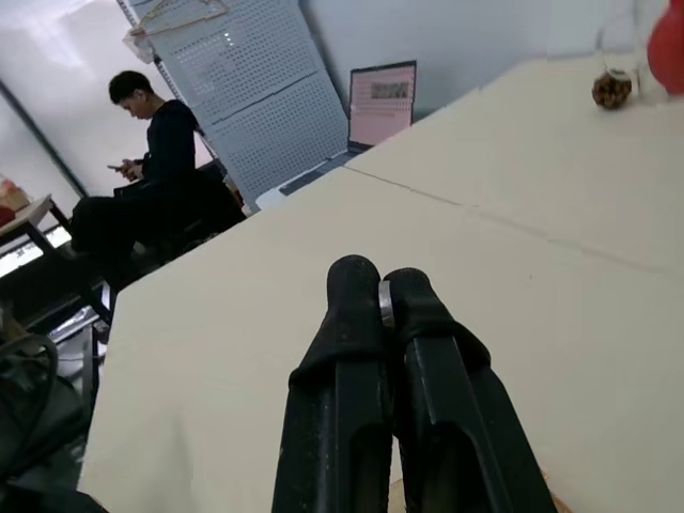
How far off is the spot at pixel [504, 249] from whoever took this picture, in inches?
About 13.4 in.
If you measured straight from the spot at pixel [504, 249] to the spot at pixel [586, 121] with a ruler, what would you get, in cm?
25.0 cm or so.
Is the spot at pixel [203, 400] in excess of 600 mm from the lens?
No.
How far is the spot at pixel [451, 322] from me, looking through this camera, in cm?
The spot at pixel [451, 322] sits about 7.2 cm away.
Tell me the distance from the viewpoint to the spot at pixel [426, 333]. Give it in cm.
The depth is 7.0 cm.
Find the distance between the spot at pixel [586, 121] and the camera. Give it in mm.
It's about 475 mm away.
